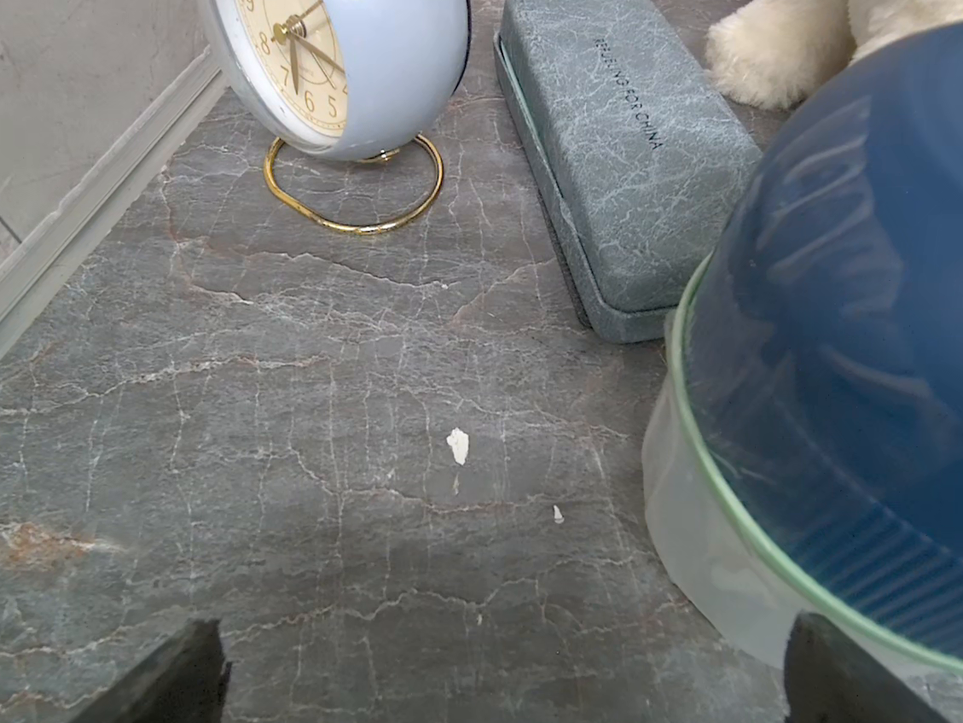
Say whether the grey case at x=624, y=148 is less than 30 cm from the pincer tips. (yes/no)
yes
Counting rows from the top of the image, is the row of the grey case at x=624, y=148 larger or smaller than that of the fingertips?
The row number is smaller for the grey case at x=624, y=148.
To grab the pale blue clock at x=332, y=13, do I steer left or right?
Left, I think.
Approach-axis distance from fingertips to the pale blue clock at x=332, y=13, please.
Approx. 0.125 m.
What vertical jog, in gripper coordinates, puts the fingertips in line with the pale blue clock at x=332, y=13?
The gripper should go 0.091 m up.
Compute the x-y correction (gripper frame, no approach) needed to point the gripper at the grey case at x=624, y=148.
You'd move 0.042 m right and 0.053 m up.
